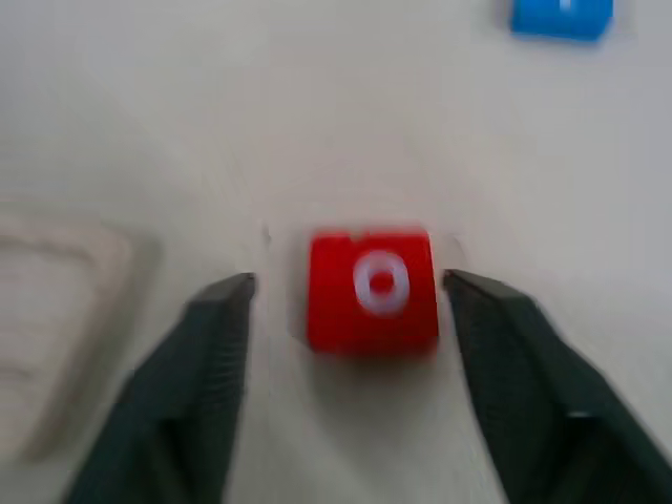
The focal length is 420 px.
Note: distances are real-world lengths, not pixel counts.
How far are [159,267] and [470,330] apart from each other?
3.67 inches

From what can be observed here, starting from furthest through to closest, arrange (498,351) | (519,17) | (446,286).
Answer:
(519,17) → (446,286) → (498,351)

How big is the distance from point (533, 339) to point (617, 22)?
159 millimetres

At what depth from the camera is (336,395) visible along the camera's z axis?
0.373 feet

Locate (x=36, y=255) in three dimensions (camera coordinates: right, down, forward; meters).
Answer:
(-0.092, 0.001, 0.128)

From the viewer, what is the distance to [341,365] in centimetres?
11.7

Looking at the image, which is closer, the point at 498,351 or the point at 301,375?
the point at 498,351

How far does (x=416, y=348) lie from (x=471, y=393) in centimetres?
2.2

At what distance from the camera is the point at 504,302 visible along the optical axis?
7.5 cm

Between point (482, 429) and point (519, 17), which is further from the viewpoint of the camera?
point (519, 17)

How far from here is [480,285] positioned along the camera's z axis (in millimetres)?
86

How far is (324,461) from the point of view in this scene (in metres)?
0.11

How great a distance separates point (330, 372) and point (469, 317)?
0.147 feet

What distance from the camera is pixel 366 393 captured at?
113 millimetres

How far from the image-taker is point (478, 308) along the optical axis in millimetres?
85

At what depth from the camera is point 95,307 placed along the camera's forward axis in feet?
0.39

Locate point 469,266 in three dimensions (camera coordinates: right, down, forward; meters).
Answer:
(0.043, 0.004, 0.127)

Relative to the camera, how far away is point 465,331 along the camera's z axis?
0.309 ft

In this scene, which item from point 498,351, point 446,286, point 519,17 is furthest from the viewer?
point 519,17

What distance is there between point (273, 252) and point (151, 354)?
0.07 metres

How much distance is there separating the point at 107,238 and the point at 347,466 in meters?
0.10

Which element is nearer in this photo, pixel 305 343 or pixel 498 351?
pixel 498 351

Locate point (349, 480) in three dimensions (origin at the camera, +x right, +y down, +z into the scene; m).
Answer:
(0.005, 0.058, 0.104)
